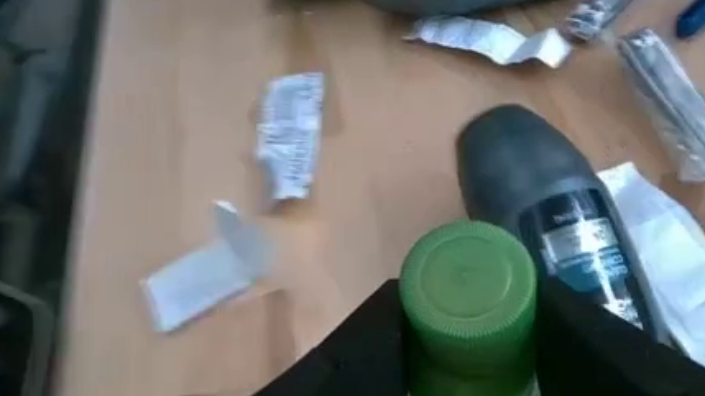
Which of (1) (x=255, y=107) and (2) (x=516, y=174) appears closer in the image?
(2) (x=516, y=174)

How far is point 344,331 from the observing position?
0.079 metres

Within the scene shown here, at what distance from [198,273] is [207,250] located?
1.1 cm

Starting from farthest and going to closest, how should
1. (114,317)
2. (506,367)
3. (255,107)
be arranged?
(255,107) → (114,317) → (506,367)

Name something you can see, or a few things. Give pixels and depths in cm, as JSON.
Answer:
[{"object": "cap", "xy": [439, 386], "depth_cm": 8.9}]

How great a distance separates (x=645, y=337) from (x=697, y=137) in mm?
157

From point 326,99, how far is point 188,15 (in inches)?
5.09

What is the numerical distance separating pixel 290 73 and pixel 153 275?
0.121 meters

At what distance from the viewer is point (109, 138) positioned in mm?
290

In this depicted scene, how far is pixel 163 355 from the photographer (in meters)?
0.209

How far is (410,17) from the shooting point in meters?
0.285

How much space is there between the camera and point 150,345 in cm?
21.3

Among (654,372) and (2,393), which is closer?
(654,372)

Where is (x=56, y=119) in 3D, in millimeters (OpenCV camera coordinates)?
(-158, -43, 311)

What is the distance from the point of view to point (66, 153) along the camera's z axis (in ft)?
0.958

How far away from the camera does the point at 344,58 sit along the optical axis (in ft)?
0.918

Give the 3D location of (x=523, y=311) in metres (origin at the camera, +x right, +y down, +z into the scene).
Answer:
(0.027, 0.018, 0.081)

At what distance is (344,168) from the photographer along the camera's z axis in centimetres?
23.7
